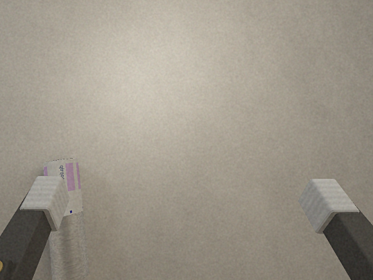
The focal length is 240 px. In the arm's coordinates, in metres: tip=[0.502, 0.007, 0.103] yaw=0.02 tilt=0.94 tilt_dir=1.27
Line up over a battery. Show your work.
Battery: pixel (71, 228)
Going straight down, the gripper lands at: (128, 187)
Error right in the image ≈ -0.040 m
Error up in the image ≈ -0.024 m
Image right, in the arm's axes = (cos(yaw), sin(yaw)) = (cos(0.02), sin(0.02)) = (1.000, 0.020)
Image up, in the arm's axes = (-sin(yaw), cos(yaw)) = (-0.020, 1.000)
Move = error right × image right + error up × image up = -0.040 × (1.000, 0.020) + (-0.024) × (-0.020, 1.000) = (-0.040, -0.025) m
Goal = tip + move = (0.502, 0.007) + (-0.040, -0.025) = (0.462, -0.018) m
Distance to move = √((-0.040)² + (-0.025)²) = 0.047 m
Lined up before moving (within 0.02 m)? 0.047 ≥ 0.02, so no
